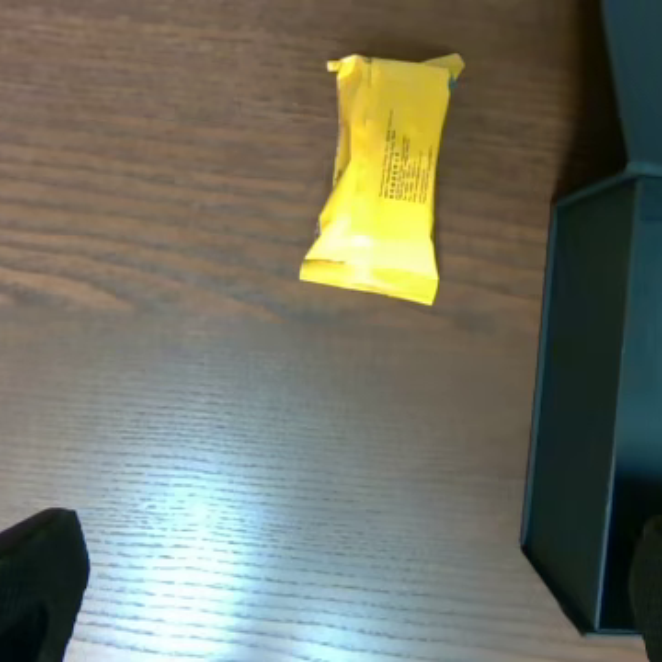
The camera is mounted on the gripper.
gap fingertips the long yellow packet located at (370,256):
19.5 centimeters
